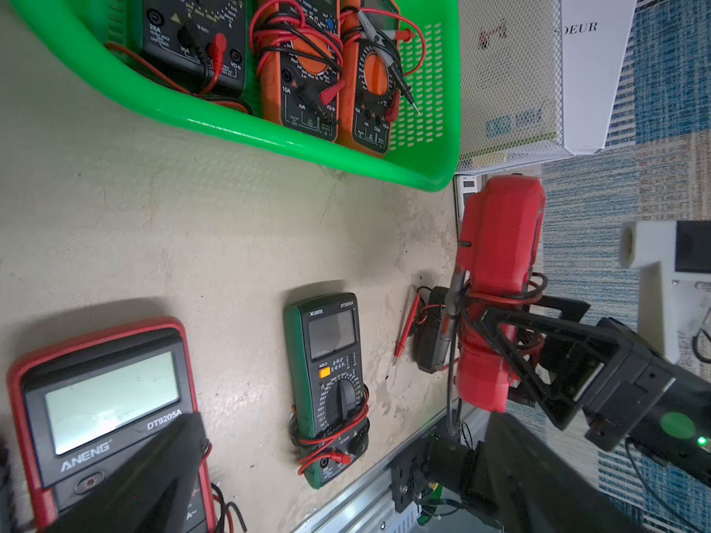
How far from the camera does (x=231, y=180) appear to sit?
253 mm

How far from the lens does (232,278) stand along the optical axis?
25.6 centimetres

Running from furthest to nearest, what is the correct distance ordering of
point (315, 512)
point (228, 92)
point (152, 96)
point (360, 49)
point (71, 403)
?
point (315, 512), point (360, 49), point (228, 92), point (71, 403), point (152, 96)

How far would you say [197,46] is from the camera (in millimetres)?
191

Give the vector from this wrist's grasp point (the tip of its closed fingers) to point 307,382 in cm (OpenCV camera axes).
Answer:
(-4.3, 5.4, 18.6)

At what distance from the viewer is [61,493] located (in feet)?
0.516

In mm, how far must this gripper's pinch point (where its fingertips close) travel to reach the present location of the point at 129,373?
158

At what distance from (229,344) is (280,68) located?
8.64 inches

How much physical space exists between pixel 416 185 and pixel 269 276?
164 millimetres

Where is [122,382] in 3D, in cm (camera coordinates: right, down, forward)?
(-14.0, 6.5, 17.6)

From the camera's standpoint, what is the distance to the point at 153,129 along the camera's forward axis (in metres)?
0.210

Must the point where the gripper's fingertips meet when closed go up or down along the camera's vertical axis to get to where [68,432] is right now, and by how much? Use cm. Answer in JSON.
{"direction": "down", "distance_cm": 3.7}

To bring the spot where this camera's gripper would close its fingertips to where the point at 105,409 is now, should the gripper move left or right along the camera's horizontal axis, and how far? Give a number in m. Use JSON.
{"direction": "left", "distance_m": 0.143}

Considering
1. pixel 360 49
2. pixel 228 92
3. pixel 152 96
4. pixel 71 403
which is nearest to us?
pixel 152 96

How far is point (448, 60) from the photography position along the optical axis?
0.348m

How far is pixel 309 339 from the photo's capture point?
0.933 feet

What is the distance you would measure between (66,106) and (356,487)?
44.0 centimetres

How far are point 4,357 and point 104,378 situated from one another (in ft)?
0.176

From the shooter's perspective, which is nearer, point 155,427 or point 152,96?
point 152,96

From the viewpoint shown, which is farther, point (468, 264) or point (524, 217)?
point (468, 264)

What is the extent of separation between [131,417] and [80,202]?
130mm

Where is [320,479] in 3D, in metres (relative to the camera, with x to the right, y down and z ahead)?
(-0.034, 0.189, 0.287)

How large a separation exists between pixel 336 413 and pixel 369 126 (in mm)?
287

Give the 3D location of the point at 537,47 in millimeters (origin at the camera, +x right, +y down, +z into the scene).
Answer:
(260, -294, 427)

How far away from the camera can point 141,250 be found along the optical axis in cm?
20.8

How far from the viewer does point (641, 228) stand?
21.4 cm

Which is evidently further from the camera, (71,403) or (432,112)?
(432,112)
